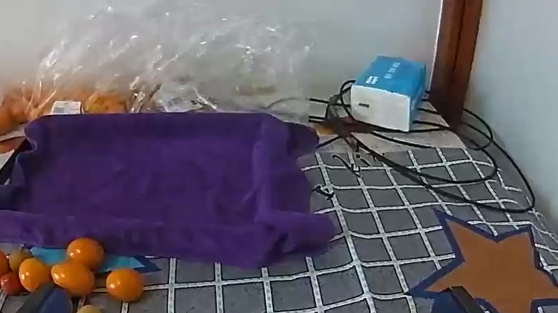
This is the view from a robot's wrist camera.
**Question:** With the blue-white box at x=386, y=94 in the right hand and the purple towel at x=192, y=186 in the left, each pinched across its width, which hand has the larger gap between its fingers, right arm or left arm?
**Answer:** Left arm.

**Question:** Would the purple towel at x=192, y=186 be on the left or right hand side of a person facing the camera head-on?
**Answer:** Right.

